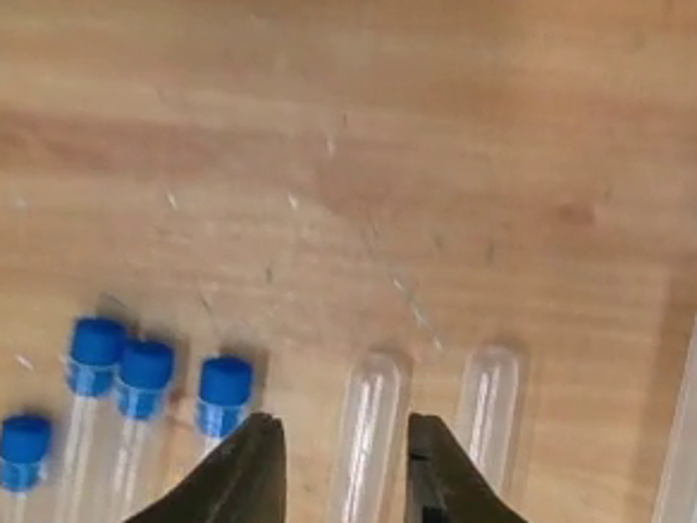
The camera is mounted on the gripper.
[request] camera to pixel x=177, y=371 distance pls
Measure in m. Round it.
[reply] 0.25 m.
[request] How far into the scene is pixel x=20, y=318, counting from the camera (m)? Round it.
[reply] 0.26 m.
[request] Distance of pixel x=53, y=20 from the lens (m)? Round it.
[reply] 0.24 m.
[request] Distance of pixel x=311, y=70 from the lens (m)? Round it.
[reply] 0.23 m.
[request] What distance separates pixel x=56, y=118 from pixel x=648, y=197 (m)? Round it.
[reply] 0.14 m.
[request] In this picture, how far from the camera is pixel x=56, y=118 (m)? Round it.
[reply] 0.25 m.
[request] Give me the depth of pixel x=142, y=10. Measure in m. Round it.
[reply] 0.24 m.
